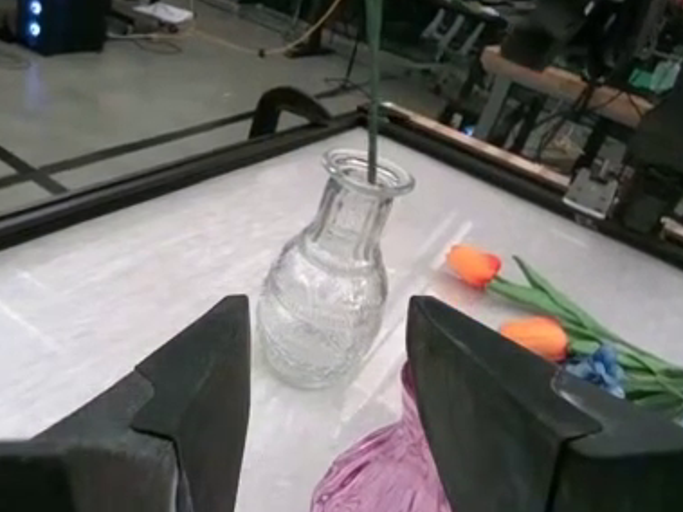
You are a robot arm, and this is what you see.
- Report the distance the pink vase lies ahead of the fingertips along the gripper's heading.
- about 2.8 inches
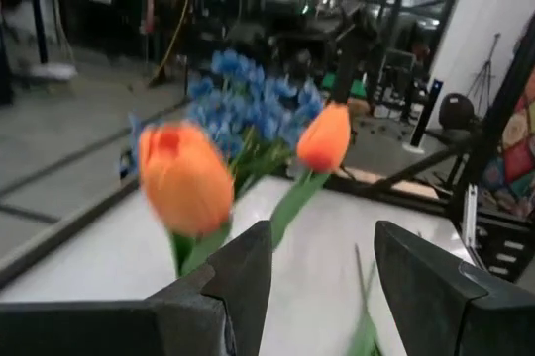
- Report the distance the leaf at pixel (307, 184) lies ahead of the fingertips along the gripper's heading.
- about 4.6 inches
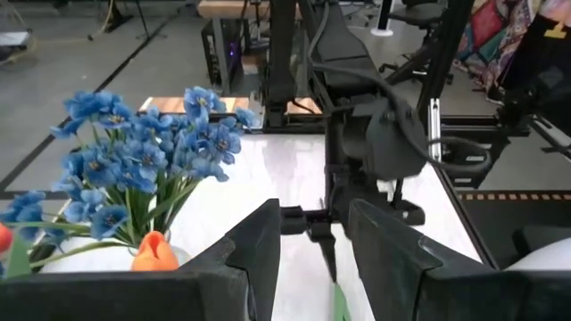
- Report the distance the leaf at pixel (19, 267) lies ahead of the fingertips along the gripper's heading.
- about 1.6 inches
